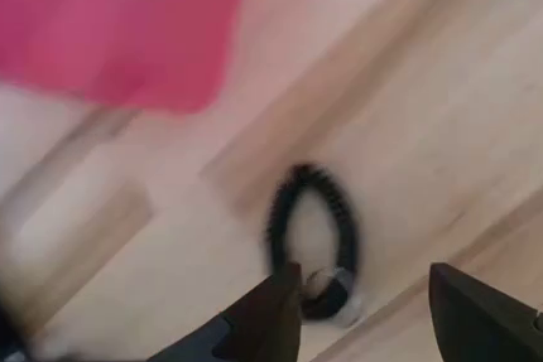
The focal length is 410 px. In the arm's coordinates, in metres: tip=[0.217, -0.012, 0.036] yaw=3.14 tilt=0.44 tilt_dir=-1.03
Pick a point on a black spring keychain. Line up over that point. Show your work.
Black spring keychain: pixel (308, 178)
Where the gripper would land: (387, 265)
Offset right in the image ≈ -0.031 m
Offset up in the image ≈ 0.034 m
Image right, in the arm's axes = (cos(yaw), sin(yaw)) = (cos(3.14), sin(3.14)) = (-1.000, 0.002)
Image up, in the arm's axes = (-sin(yaw), cos(yaw)) = (-0.002, -1.000)
Move = offset right × image right + offset up × image up = -0.031 × (-1.000, 0.002) + 0.034 × (-0.002, -1.000) = (0.031, -0.034) m
Target = tip + move = (0.217, -0.012) + (0.031, -0.034) = (0.248, -0.046) m
Length of the move = √(0.031² + (-0.034)²) = 0.046 m
Lined up before moving (within 0.02 m)? 0.046 ≥ 0.02, so no
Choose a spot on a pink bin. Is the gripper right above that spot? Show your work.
Pink bin: pixel (115, 43)
Where the gripper would land: (387, 265)
Offset right in the image ≈ -0.124 m
Offset up in the image ≈ 0.100 m
Image right, in the arm's axes = (cos(yaw), sin(yaw)) = (cos(3.14), sin(3.14)) = (-1.000, 0.002)
Image up, in the arm's axes = (-sin(yaw), cos(yaw)) = (-0.002, -1.000)
Move = offset right × image right + offset up × image up = -0.124 × (-1.000, 0.002) + 0.100 × (-0.002, -1.000) = (0.124, -0.100) m
Target = tip + move = (0.217, -0.012) + (0.124, -0.100) = (0.341, -0.112) m
Length of the move = √(0.124² + (-0.100)²) = 0.159 m
Lined up (within 0.02 m)? 0.159 ≥ 0.02, so no
